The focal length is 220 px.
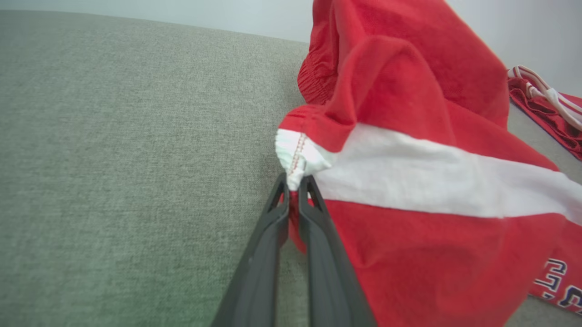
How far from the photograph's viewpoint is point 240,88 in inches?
6.78

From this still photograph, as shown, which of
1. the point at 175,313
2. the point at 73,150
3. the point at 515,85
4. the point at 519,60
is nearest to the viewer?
the point at 175,313

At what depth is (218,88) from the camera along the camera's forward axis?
0.167 meters

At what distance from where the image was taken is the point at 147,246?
0.095m

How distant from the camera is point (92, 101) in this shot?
0.449 feet

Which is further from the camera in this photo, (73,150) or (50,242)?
(73,150)

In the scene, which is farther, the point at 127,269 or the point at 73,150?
the point at 73,150

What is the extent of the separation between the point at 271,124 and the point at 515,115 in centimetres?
32.7

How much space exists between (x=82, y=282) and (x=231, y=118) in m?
0.110

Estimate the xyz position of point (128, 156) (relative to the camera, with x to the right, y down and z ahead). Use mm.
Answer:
(-87, 0, 118)

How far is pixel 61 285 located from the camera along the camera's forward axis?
8.0 centimetres

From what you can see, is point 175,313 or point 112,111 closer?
point 175,313

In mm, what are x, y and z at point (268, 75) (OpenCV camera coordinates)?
(-19, -72, 194)

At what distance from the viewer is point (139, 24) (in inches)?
8.99

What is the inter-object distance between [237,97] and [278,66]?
6.7 cm

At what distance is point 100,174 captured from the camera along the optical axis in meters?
0.109

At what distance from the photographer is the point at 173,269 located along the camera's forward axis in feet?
0.301

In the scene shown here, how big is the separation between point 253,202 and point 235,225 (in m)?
0.015

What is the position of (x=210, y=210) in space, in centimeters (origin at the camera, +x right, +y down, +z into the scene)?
(-3.9, 2.7, 10.9)

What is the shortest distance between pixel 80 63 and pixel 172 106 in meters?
0.089

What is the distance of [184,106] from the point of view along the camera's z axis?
5.85 inches

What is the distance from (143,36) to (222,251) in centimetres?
21.8

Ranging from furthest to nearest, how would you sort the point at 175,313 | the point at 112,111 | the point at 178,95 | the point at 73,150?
1. the point at 178,95
2. the point at 112,111
3. the point at 73,150
4. the point at 175,313
